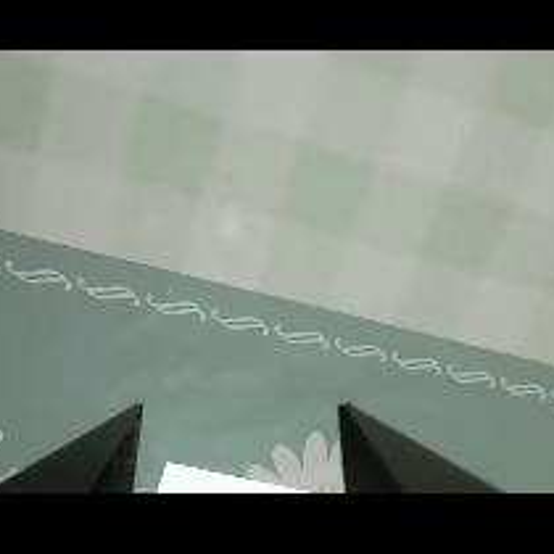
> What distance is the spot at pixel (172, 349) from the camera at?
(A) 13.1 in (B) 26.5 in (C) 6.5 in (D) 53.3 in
(A)
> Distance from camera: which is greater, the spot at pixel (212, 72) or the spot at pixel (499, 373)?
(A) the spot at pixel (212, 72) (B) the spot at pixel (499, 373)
(B)
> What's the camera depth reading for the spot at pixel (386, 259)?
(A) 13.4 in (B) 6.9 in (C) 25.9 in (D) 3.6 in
(A)
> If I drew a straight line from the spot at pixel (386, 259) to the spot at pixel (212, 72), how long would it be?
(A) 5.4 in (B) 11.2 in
(A)
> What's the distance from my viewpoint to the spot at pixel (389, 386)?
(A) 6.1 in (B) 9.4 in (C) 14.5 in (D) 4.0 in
(C)
